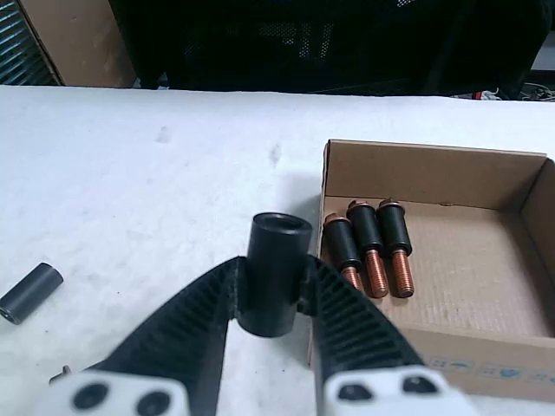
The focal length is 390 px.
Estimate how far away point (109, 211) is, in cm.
29.5
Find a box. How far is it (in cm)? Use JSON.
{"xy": [433, 169], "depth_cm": 27.8}
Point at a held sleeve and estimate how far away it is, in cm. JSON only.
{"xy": [279, 238], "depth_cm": 12.4}
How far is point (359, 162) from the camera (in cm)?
28.2
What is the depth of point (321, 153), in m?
0.349
